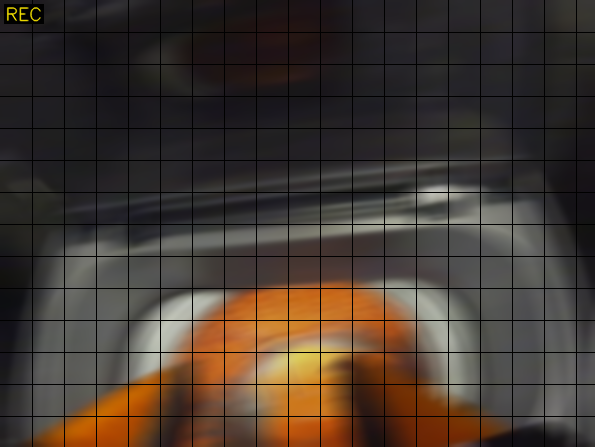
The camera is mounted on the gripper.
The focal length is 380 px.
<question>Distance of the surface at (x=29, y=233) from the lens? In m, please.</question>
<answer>0.635 m</answer>
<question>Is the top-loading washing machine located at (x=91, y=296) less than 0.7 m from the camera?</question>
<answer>yes</answer>
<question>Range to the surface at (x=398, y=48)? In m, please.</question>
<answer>0.171 m</answer>
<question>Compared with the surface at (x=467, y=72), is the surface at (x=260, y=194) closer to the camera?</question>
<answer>no</answer>
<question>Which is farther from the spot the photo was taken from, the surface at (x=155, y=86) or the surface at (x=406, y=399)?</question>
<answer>the surface at (x=155, y=86)</answer>
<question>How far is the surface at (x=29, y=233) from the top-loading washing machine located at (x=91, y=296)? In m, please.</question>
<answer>0.529 m</answer>
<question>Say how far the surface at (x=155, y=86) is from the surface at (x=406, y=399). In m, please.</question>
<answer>0.207 m</answer>
